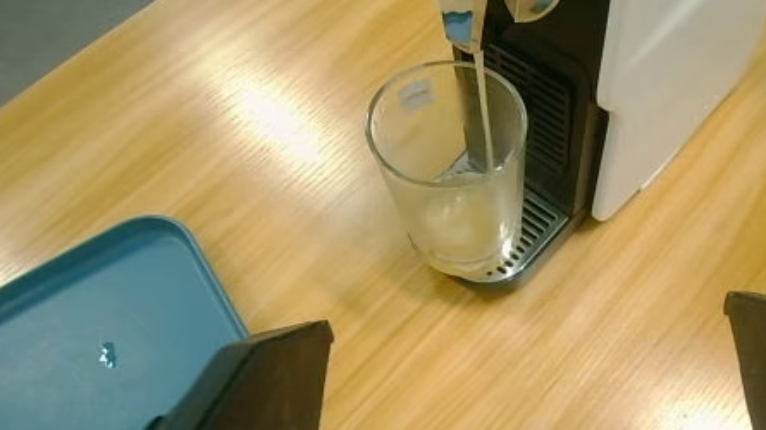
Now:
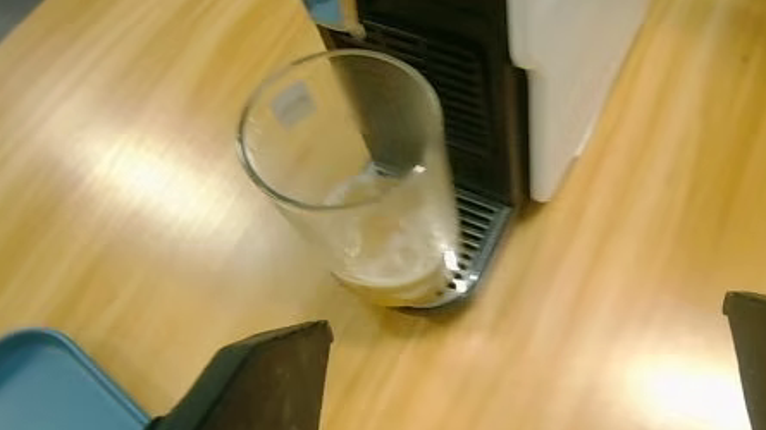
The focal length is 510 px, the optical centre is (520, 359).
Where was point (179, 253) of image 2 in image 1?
[292, 189]
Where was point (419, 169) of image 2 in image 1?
[499, 169]
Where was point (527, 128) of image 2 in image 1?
[599, 156]
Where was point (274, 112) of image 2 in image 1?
[400, 98]
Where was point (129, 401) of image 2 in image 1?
[224, 294]
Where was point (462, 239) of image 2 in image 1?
[520, 234]
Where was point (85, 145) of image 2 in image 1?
[240, 81]
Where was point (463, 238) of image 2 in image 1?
[522, 233]
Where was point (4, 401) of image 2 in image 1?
[125, 269]
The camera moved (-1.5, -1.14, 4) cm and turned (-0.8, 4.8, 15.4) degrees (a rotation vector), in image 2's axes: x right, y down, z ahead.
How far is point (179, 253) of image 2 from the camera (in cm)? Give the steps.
Match in image 1: (292, 189)
Lens distortion: small
With the camera's turn undone = (292, 189) rotated by (0.8, -4.8, -15.4) degrees = (197, 249)
Shift in x = 197 - 179 = 18 px
Pixels from centre = 197 - 520 = -323 px
Depth = (focal length · move right - pixels from centre · move ahead) / shift = (510 · (-1.5) - (-323) · 4) / 18 = (-765 - (-1292)) / 18 = 527 / 18 = 29.3 cm
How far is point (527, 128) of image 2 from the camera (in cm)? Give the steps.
Match in image 1: (599, 156)
Lens distortion: small
With the camera's turn undone = (599, 156) rotated by (0.8, -4.8, -15.4) degrees = (499, 141)
Shift in x = 499 - 527 = -28 px
Pixels from centre = 499 - 520 = -21 px
Depth = (focal length · move right - pixels from centre · move ahead) / shift = (510 · (-1.5) - (-21) · 4) / (-28) = (-765 - (-84)) / (-28) = -681 / (-28) = 24.3 cm
